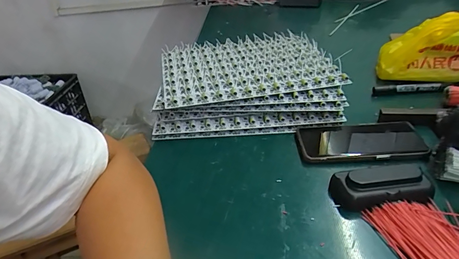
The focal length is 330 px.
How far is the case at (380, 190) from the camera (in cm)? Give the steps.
Edge pixels: (329, 196), (430, 180)
Actual size ≈ 11.4 cm
Size in pixels = √((430 − 329)² + (196 − 180)²) = 102 px
Distance from the camera = focal length × actual size / size in pixels = 330 × 11.4 / 102 = 36.9 cm
